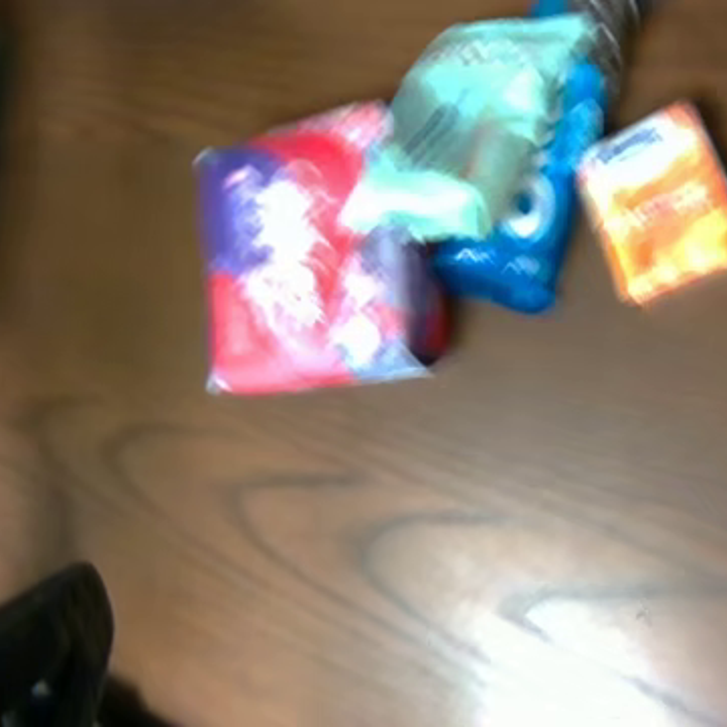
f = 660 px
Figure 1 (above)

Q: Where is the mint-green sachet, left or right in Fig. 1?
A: right
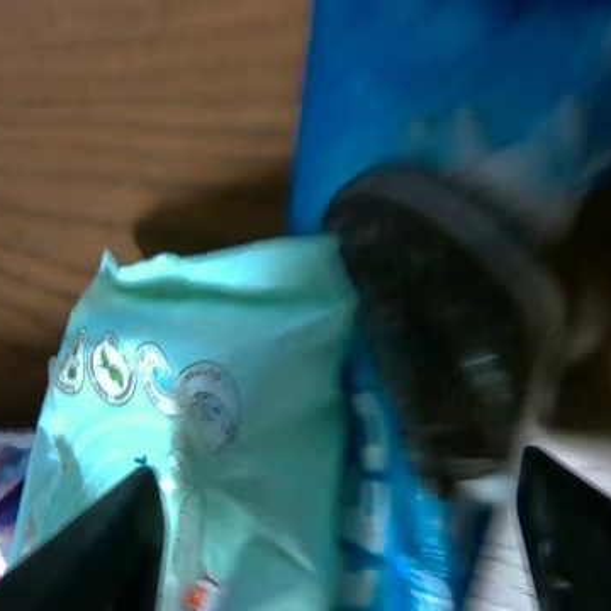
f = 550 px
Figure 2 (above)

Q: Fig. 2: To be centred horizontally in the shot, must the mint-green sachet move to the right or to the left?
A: right
